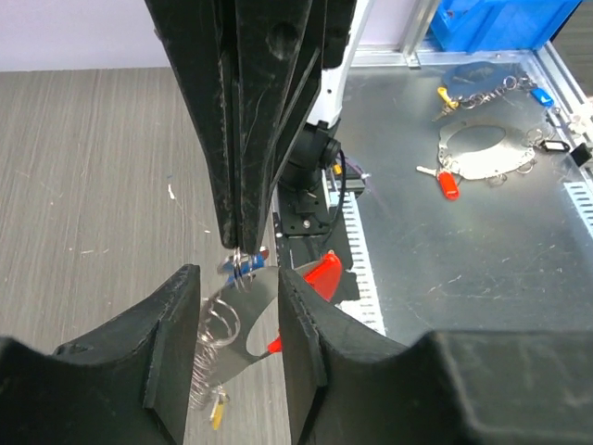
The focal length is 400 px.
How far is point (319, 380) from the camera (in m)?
0.07
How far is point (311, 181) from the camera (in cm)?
58.4
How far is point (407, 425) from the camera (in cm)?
4.3
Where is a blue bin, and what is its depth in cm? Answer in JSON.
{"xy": [476, 25], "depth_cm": 72.8}
